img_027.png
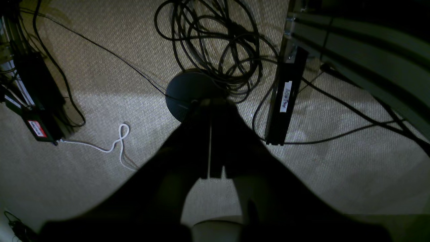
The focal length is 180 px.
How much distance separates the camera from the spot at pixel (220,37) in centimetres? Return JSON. {"result_cm": 26.3}
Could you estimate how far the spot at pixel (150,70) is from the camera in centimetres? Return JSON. {"result_cm": 29.6}
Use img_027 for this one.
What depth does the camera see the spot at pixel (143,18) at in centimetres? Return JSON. {"result_cm": 25.6}
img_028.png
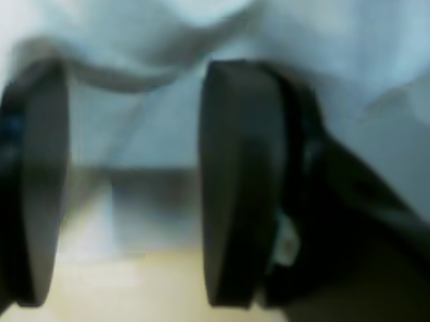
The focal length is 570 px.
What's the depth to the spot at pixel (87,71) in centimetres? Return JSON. {"result_cm": 12.2}
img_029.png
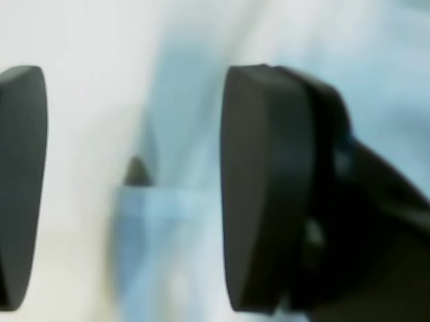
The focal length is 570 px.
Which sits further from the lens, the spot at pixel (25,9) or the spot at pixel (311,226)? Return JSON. {"result": "spot at pixel (25,9)"}
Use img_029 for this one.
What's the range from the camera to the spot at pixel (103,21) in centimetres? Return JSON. {"result_cm": 17.7}
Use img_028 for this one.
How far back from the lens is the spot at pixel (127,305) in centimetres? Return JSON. {"result_cm": 14.1}
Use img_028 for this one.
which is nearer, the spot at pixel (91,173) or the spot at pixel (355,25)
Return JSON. {"result": "spot at pixel (355,25)"}
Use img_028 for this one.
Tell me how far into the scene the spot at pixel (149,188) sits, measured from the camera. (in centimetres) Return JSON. {"result_cm": 13.6}
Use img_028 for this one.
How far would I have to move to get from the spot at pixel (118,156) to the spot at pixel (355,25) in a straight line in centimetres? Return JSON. {"result_cm": 6.0}
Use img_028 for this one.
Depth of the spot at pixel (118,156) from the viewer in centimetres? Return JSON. {"result_cm": 13.3}
